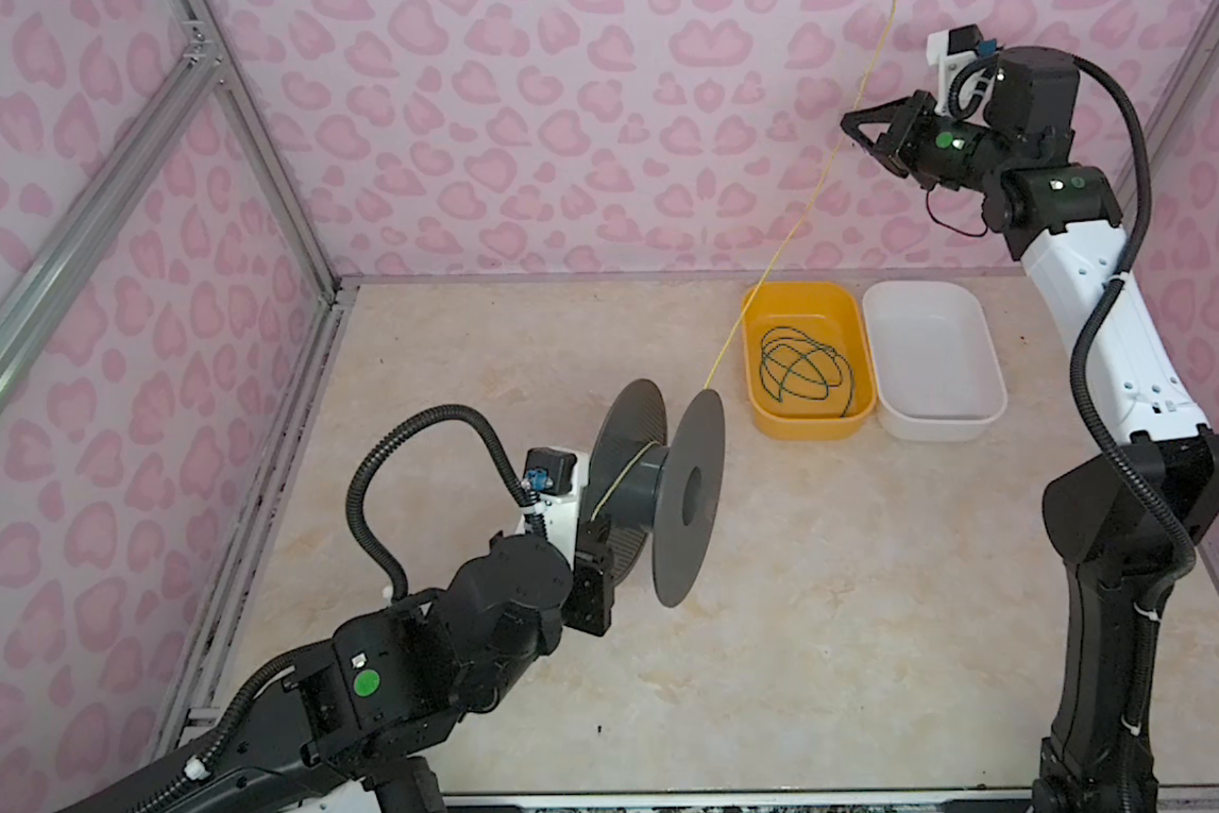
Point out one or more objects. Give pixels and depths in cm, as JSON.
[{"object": "white plastic bin", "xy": [928, 337], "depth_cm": 118.6}, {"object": "green cable", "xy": [796, 362], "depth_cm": 110.8}, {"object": "yellow plastic bin", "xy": [809, 370], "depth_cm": 111.8}]
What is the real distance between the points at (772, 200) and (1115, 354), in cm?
65.3
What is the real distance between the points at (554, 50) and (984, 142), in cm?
54.1
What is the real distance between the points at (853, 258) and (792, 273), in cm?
10.0
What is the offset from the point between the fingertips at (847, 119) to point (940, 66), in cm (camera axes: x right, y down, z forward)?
7.0, -2.9, -7.4
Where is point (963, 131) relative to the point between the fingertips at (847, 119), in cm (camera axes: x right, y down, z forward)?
8.2, 4.0, -10.3
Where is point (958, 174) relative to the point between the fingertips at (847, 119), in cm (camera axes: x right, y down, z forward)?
7.8, 7.9, -10.1
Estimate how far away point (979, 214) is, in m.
1.181
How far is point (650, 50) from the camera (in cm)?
99.1
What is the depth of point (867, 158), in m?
1.114
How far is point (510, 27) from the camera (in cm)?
96.6
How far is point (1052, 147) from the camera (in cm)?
65.7
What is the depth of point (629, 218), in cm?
118.9
